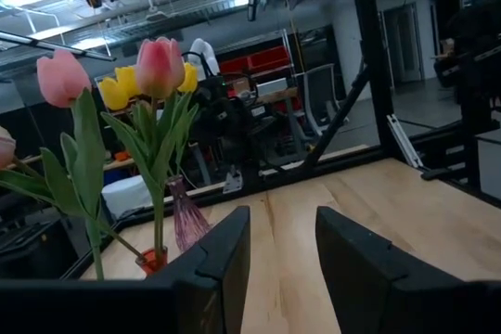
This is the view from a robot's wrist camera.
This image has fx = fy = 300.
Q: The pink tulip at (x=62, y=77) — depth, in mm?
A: approx. 218 millimeters
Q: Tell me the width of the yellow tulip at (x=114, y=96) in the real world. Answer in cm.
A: approx. 3.2 centimeters
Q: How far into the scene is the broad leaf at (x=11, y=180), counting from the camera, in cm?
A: approx. 22.8 centimeters
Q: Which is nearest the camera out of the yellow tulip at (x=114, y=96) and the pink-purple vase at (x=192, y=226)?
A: the yellow tulip
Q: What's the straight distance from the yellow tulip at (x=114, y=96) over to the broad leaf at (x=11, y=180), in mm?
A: approx. 237 millimeters
